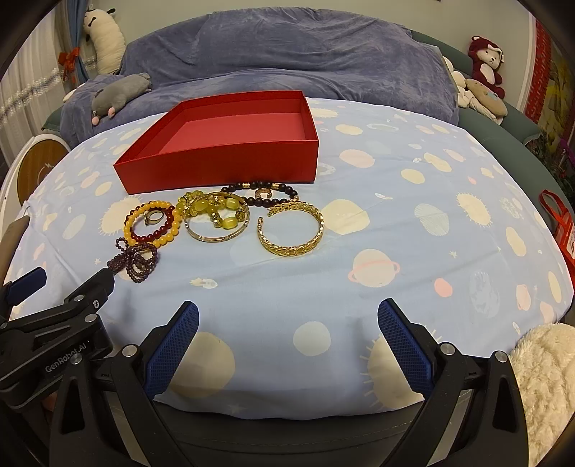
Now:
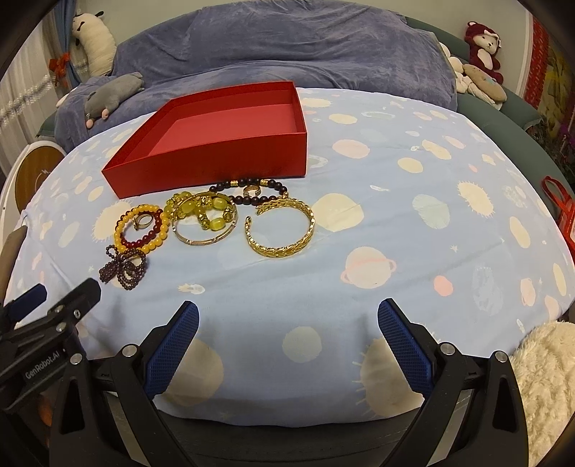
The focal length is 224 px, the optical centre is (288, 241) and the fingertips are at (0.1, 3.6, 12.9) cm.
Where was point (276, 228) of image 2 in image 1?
[287, 229]
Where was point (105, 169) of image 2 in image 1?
[116, 164]
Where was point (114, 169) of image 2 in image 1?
[124, 165]
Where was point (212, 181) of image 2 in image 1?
[223, 182]
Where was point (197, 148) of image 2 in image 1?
[208, 149]
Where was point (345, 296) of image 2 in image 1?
[353, 294]
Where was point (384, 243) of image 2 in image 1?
[388, 246]
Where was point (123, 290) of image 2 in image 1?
[132, 283]
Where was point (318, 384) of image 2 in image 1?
[327, 377]
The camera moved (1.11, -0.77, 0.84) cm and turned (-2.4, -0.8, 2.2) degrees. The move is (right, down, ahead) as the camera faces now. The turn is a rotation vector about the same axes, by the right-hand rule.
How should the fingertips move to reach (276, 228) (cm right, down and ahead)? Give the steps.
Same point in image 1: (287, 229)
Lens distortion: small
With the camera's turn undone = (287, 229) rotated by (2.4, 0.8, -2.2) degrees = (289, 220)
Shift in x = 289 - 276 = 13 px
Pixels from centre = 289 - 288 = 1 px
Depth = (focal length × move right - pixels from centre × move ahead) / shift = (224 × 1.11 - 1 × 0.84) / 13 = (248.64 - 0.84) / 13 = 247.8 / 13 = 19.1 cm
Right of the camera = (x - centre x) × depth / focal length = (276 - 288) × 19.1 / 224 = -1.0 cm
Down from the camera = (y - centre y) × depth / focal length = (228 - 241) × 19.1 / 224 = -1.1 cm
From the fingertips = (right, down, depth) - fingertips = (-1.0, -1.1, 19.1) - (0.1, 3.6, 12.9) = (-1.1, -4.7, 6.2) cm
If I closed now, would that point be between the fingertips? no
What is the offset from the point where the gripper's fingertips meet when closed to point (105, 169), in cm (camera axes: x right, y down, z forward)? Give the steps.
Same point in image 1: (116, 164)
Lens distortion: too large to triangulate
Depth by eye ≈ 18.3 cm
Right of the camera ≈ -21.3 cm
Down from the camera ≈ -8.4 cm
From the fingertips = (right, down, depth) - fingertips = (-21.3, -8.4, 18.3) - (0.1, 3.6, 12.9) = (-21.4, -12.0, 5.4) cm
If I closed now, would that point be between the fingertips? no
